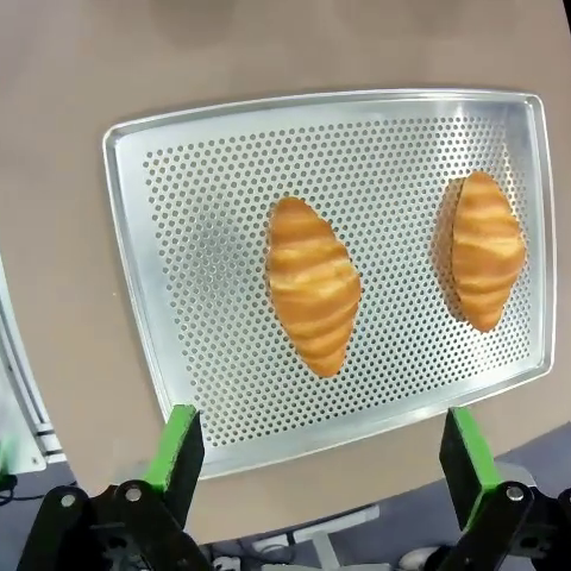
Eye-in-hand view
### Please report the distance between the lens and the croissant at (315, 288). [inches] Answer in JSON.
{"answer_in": 12.3}

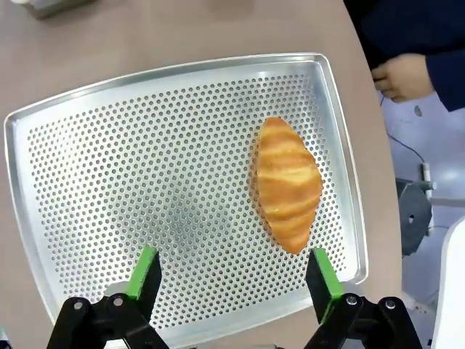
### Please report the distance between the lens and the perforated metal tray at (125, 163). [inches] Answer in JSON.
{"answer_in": 10.3}

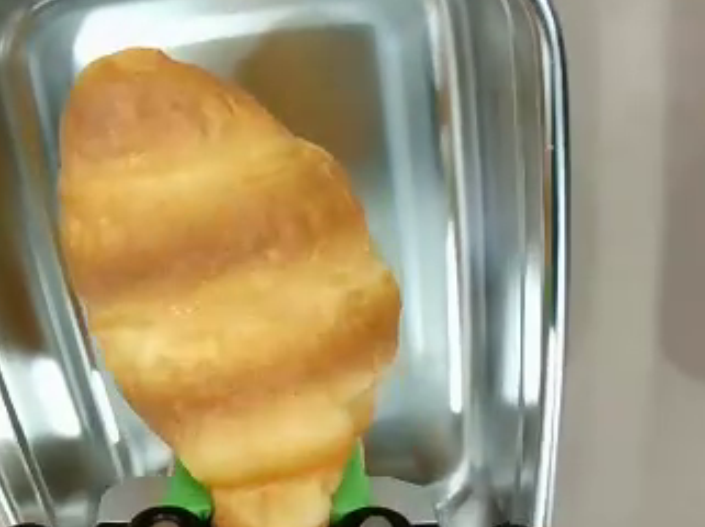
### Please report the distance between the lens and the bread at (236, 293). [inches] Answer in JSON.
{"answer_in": 4.1}

